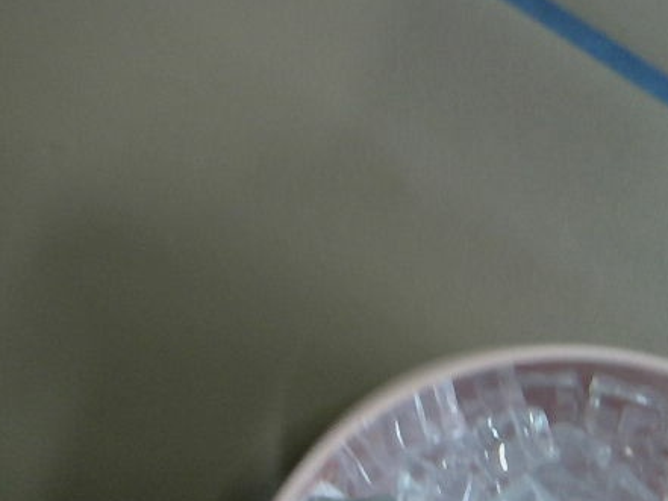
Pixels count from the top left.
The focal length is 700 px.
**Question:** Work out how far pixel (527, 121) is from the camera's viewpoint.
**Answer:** About 29.6 cm

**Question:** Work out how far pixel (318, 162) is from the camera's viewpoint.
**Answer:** About 29.5 cm

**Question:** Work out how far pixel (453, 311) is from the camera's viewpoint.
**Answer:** About 30.1 cm

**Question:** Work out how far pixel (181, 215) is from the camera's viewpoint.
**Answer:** About 29.5 cm

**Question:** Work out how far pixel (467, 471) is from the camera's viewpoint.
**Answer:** About 24.6 cm

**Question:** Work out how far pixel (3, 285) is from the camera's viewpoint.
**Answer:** About 29.5 cm

